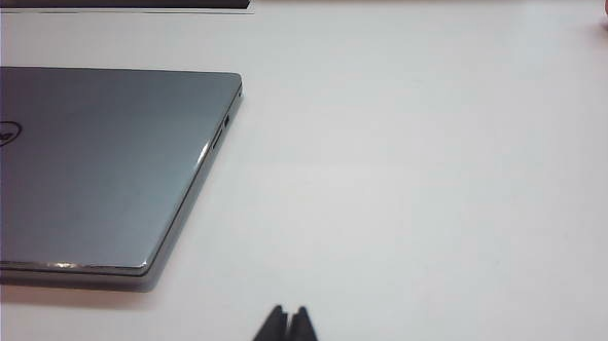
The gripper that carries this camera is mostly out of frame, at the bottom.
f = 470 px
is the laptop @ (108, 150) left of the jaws Yes
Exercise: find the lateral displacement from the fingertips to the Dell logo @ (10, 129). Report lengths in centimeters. left: 24.0
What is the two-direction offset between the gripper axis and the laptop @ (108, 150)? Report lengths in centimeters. left: 15.6, down: 9.6
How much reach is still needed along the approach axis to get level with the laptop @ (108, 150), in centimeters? 21.6
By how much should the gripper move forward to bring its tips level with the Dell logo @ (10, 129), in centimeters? 23.9
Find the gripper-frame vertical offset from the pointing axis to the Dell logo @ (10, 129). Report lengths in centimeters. down: 9.3
